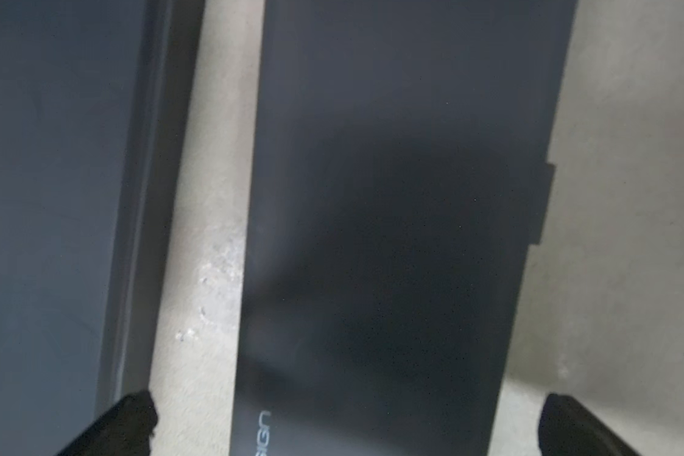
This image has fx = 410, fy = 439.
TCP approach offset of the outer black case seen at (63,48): 5.2 cm
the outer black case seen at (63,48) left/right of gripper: Left
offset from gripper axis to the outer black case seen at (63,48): Left 7.8 cm, up 7.0 cm
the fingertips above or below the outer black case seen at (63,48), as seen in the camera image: Below
